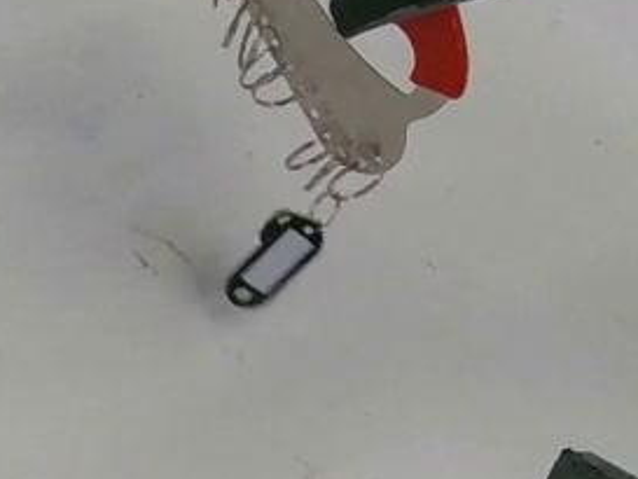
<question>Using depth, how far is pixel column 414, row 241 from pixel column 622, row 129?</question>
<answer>6.9 inches.</answer>
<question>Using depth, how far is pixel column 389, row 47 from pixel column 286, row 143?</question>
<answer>4.0 inches.</answer>
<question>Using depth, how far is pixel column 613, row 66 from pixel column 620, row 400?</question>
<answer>9.1 inches.</answer>
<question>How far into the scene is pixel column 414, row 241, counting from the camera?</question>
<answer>19.7 inches.</answer>
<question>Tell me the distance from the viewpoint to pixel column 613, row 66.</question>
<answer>24.9 inches.</answer>
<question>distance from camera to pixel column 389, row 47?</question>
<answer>22.4 inches.</answer>
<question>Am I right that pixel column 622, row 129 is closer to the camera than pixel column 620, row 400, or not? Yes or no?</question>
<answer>No.</answer>
